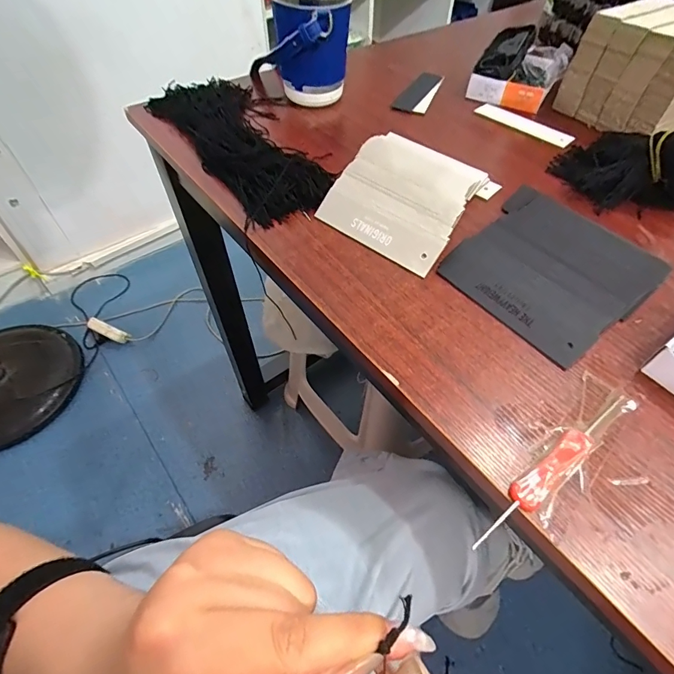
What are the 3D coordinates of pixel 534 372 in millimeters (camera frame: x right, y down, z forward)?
(141, 25, 292)

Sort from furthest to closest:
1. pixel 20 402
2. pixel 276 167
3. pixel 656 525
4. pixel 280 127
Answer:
pixel 20 402
pixel 280 127
pixel 276 167
pixel 656 525

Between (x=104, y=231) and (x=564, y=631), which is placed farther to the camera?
(x=104, y=231)

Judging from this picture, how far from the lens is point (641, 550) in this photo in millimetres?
219

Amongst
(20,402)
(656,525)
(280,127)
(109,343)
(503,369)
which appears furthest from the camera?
(109,343)

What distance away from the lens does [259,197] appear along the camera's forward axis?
39.6 centimetres

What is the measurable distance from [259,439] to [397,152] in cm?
80.5

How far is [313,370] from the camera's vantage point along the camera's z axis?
110.6 cm

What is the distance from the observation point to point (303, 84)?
1.736ft

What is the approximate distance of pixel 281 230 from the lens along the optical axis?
387 millimetres

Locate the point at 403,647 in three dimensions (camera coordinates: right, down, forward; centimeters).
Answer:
(2.0, 9.3, 12.3)

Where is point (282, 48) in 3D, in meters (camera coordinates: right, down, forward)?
(-0.063, -0.337, 0.477)

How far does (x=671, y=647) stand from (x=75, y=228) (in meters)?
1.490

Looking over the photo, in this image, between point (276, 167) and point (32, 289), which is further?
point (32, 289)

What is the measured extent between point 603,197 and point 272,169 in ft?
1.097

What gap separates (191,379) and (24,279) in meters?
0.616

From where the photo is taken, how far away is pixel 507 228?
36.8 cm

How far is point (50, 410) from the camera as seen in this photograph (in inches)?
41.74

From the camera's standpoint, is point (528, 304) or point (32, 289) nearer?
point (528, 304)

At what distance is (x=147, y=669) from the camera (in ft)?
0.372

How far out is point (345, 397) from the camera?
1.071 meters

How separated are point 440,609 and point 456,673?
23.02 inches

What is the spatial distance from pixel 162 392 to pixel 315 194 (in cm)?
87.4
